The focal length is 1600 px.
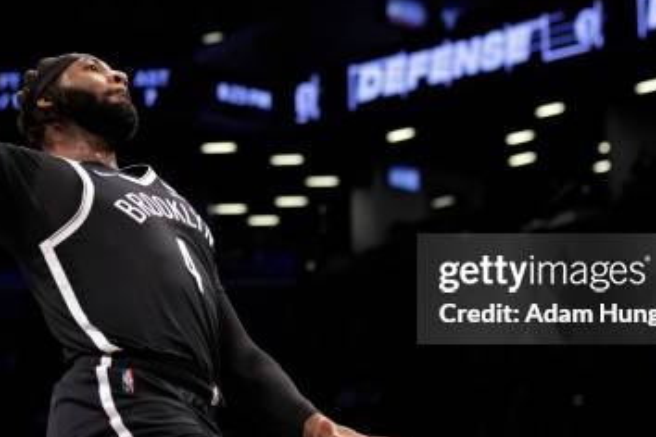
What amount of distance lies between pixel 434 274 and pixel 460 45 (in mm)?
7713

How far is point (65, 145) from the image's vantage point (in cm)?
400

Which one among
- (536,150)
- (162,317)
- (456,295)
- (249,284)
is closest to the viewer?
(162,317)

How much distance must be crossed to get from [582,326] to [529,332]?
0.46 m

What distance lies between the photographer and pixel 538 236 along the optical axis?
14.7 metres

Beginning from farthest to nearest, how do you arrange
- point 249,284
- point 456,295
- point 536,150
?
point 536,150, point 249,284, point 456,295

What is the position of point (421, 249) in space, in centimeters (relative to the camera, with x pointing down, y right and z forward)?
(30, 91, 1568)

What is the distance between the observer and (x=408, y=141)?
2527 centimetres

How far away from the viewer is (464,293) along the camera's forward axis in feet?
45.7

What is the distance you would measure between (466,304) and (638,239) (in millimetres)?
1610

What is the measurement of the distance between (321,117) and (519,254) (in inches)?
365

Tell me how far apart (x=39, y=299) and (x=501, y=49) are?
17.7 m

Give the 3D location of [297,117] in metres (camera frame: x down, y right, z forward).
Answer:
(-1.47, -0.45, 23.30)

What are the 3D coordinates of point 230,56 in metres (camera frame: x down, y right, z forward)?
(-2.62, -1.57, 25.82)

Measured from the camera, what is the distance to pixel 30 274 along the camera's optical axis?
3757 mm

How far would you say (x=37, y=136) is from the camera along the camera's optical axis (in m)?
4.08

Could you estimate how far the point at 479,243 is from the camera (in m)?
14.6

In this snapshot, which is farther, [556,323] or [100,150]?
[556,323]

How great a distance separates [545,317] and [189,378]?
10425 mm

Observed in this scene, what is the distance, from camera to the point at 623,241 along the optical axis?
47.1ft

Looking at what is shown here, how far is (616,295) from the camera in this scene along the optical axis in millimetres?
13731

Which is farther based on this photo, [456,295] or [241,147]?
[241,147]

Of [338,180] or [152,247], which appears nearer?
[152,247]
